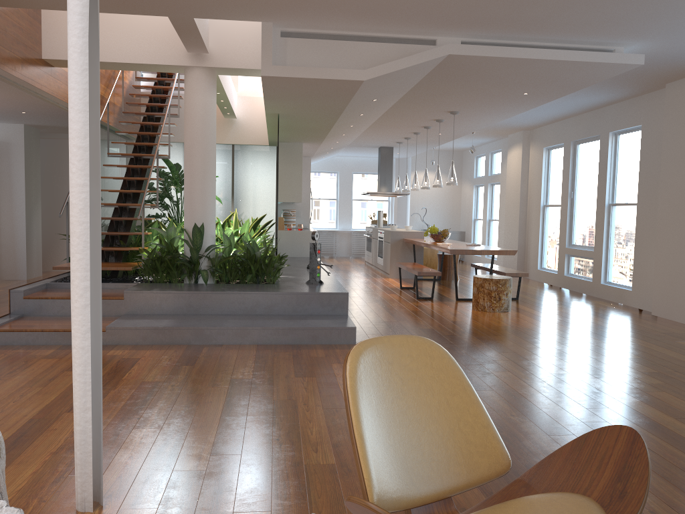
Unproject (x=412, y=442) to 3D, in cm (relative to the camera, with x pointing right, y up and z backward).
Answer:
(21, -57, -181)

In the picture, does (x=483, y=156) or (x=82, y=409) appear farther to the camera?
(x=483, y=156)

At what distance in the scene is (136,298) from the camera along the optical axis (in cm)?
550

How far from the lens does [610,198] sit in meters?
8.35

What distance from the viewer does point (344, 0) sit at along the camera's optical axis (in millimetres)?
4396

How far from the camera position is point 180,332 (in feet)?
16.3

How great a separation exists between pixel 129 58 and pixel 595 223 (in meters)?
6.56

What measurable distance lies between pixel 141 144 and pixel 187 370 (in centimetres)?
476

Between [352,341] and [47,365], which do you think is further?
[352,341]

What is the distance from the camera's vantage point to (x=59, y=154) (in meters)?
10.2

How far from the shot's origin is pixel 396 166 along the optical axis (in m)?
15.1

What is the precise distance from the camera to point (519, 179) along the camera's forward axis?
1102cm

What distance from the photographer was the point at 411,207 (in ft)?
48.4

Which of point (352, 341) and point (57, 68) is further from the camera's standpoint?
point (57, 68)

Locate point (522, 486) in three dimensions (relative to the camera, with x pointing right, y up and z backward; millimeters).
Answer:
(546, -696, -1796)

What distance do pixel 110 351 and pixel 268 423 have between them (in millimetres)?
2086

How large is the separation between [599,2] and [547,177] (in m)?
6.29

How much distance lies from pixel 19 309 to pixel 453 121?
20.6 ft

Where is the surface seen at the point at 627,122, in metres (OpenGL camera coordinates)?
(3.78, 1.78, -7.85)

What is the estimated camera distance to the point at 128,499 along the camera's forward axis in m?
2.33

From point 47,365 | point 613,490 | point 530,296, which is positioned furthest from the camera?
point 530,296

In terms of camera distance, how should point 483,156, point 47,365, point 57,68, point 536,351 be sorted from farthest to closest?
point 483,156 > point 57,68 > point 536,351 > point 47,365

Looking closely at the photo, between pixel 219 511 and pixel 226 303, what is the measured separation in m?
3.44
